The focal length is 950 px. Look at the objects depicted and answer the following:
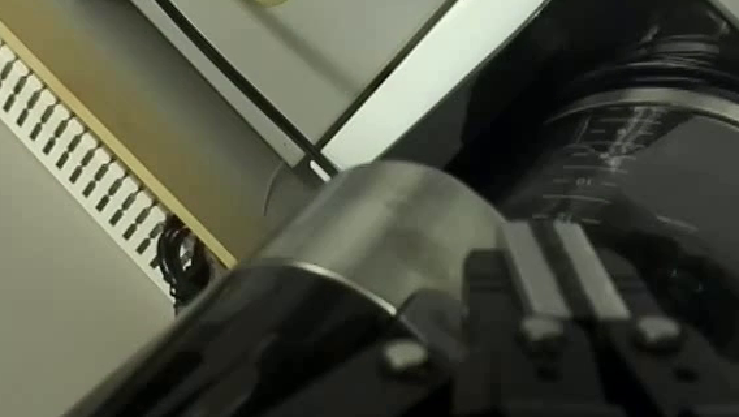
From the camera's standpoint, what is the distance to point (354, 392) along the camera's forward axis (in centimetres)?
11.4

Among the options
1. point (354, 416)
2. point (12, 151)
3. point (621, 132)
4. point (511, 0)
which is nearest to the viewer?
point (354, 416)

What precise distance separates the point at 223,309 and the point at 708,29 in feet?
0.794

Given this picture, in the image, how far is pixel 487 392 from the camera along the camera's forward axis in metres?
0.123

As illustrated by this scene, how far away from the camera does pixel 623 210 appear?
29.4 cm

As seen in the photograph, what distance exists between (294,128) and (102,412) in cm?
53.6

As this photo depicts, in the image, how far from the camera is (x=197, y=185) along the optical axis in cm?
60.6

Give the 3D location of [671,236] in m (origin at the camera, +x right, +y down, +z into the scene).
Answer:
(0.090, 0.008, 0.285)

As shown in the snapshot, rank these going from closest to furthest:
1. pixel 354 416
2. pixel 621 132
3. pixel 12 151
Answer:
pixel 354 416 < pixel 621 132 < pixel 12 151

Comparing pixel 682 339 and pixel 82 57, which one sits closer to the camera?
pixel 682 339

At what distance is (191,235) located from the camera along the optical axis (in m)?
0.585

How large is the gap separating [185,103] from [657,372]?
57.5 centimetres

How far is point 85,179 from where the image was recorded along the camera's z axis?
60.3 centimetres

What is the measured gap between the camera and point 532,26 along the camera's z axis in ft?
1.214

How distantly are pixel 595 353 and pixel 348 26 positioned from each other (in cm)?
51.9

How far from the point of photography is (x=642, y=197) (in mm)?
298

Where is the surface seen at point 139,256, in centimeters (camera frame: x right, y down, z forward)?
(-14.7, 3.0, 60.9)

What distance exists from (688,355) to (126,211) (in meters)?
0.511

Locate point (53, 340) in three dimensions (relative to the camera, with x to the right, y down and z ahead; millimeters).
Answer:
(-184, 77, 557)

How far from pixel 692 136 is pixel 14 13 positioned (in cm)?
45.4

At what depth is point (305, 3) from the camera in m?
0.639

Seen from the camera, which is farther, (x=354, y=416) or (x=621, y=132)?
(x=621, y=132)

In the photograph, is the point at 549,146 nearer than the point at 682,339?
No
